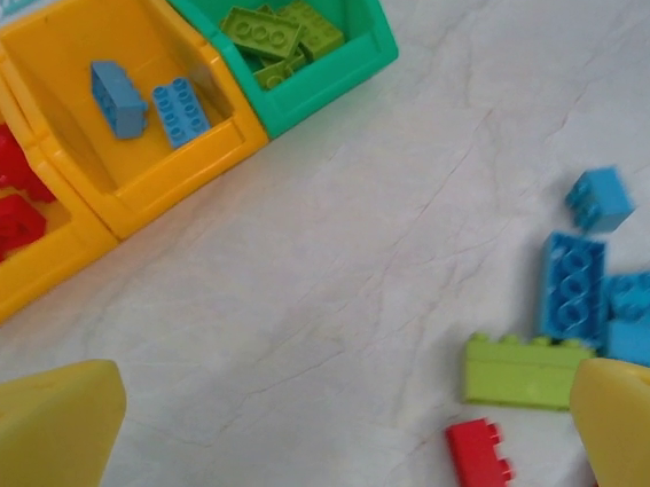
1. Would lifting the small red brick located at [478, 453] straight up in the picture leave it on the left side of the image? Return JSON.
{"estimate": "no"}
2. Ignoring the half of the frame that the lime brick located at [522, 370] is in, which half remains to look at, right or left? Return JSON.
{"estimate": "left"}
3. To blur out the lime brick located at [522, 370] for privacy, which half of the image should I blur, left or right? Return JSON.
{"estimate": "right"}
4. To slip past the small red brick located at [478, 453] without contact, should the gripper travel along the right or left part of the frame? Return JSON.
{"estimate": "left"}
